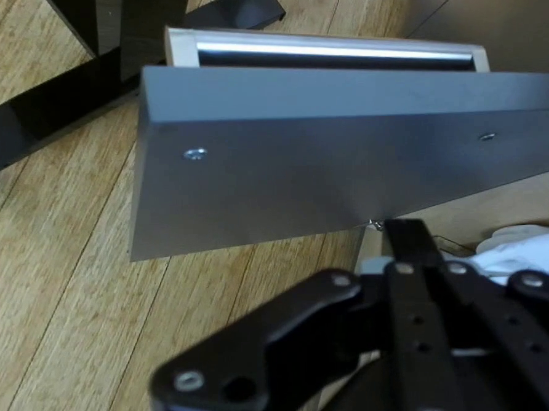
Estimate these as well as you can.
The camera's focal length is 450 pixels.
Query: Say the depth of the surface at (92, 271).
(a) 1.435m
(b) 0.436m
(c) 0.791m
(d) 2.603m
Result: (c)
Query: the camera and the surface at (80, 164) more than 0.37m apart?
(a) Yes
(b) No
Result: (a)
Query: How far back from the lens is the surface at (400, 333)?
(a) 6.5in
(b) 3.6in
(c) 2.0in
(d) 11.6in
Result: (b)
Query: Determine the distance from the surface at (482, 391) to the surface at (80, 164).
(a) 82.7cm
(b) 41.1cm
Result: (a)
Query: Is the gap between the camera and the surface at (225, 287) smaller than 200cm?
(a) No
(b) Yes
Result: (b)
